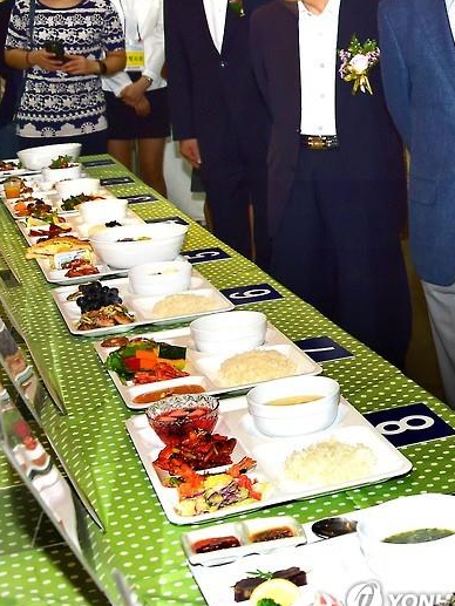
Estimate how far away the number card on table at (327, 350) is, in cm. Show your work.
Edge pixels: (294, 342), (352, 355)
Actual size ≈ 10.2 cm
Size in the image = √((352 - 294)² + (355 - 342)²) = 59 px
Focal length ≈ 1130 px
Depth = focal length · actual size / size in the image = 1130 · 10.2 / 59 = 195.4 cm
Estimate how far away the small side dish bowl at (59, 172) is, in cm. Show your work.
Edge pixels: (42, 177), (81, 169)
Actual size ≈ 12.7 cm
Size in the image = √((81 - 42)² + (177 - 169)²) = 40 px
Depth = focal length · actual size / size in the image = 1130 · 12.7 / 40 = 358.8 cm
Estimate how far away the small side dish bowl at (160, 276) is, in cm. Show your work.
Edge pixels: (129, 284), (192, 271)
Actual size ≈ 12.7 cm
Size in the image = √((192 - 129)² + (284 - 271)²) = 64 px
Depth = focal length · actual size / size in the image = 1130 · 12.7 / 64 = 224.2 cm
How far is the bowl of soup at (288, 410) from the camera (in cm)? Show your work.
Edge pixels: (249, 414), (340, 398)
Actual size ≈ 12.4 cm
Size in the image = √((340 - 249)² + (414 - 398)²) = 92 px
Depth = focal length · actual size / size in the image = 1130 · 12.4 / 92 = 152.3 cm
